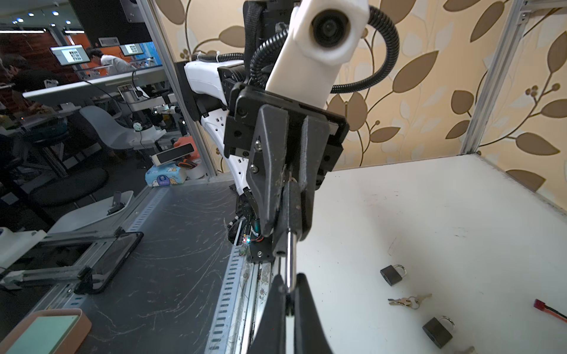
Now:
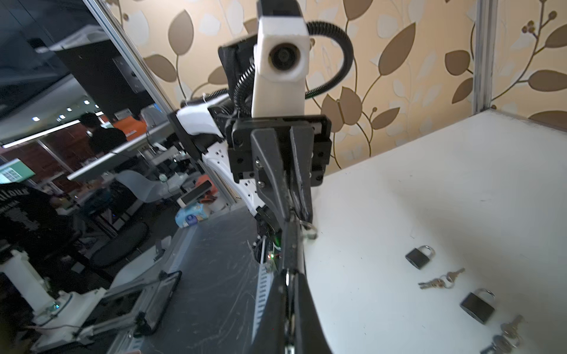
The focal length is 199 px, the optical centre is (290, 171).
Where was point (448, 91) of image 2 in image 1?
[445, 126]
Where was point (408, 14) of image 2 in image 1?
[435, 41]
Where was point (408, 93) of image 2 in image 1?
[411, 117]
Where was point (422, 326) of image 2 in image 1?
[385, 339]
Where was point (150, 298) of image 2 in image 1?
[101, 255]
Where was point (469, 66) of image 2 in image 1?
[470, 109]
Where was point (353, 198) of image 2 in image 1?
[339, 202]
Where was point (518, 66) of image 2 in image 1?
[511, 123]
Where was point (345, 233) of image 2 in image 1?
[325, 235]
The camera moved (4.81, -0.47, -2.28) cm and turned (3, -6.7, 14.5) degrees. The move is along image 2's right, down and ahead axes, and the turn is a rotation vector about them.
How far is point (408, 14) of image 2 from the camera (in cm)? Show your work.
In image 1: (435, 41)
Lens distortion: small, but non-square pixels can throw off triangulation
Depth by eye ≈ 60.2 cm
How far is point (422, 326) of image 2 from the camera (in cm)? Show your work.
In image 1: (385, 339)
Lens distortion: small, but non-square pixels can throw off triangulation
Depth by eye ≈ 32.6 cm
